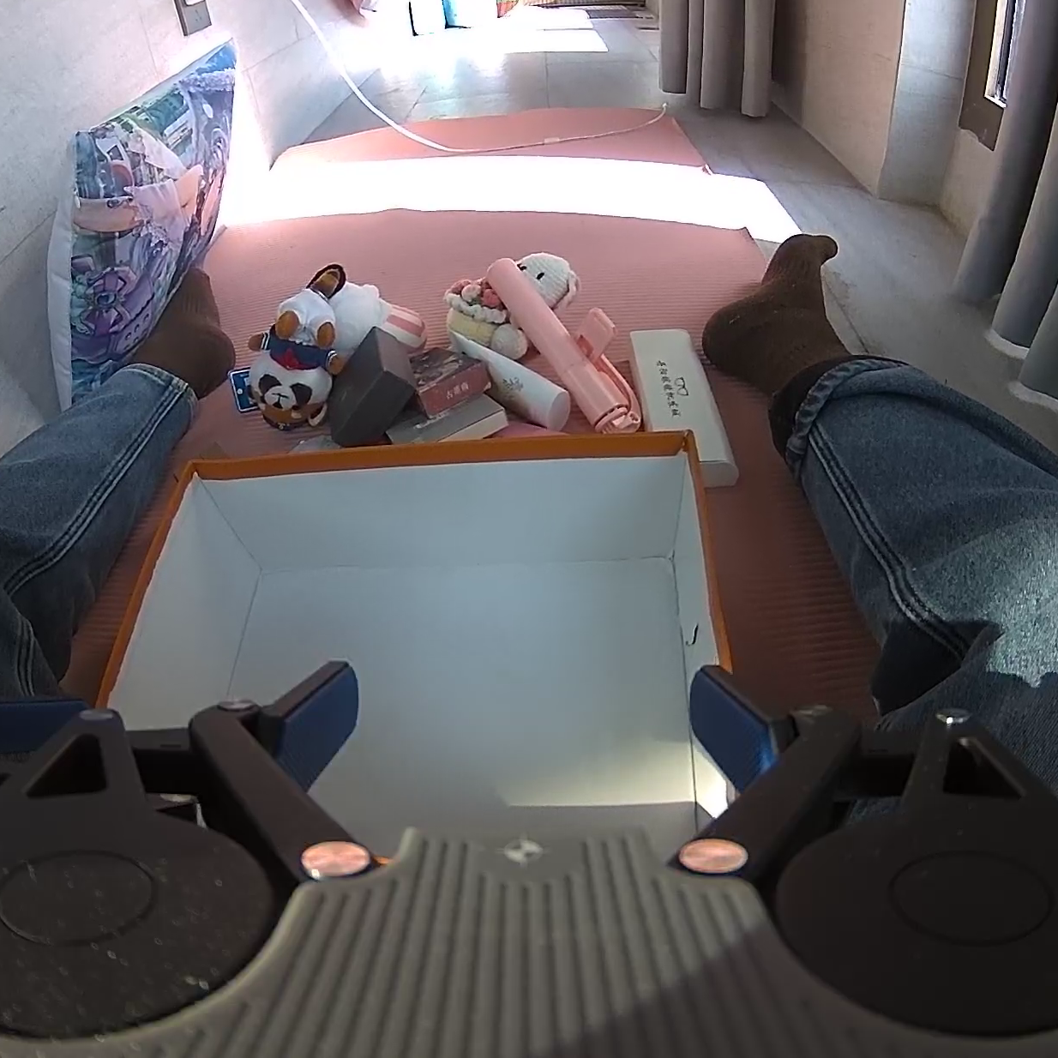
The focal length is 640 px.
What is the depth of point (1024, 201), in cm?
44.9
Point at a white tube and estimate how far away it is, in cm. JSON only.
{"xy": [516, 386], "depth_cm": 47.3}
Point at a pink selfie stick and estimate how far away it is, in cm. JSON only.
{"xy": [597, 386], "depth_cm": 46.7}
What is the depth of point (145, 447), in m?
0.45
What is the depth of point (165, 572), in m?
0.32
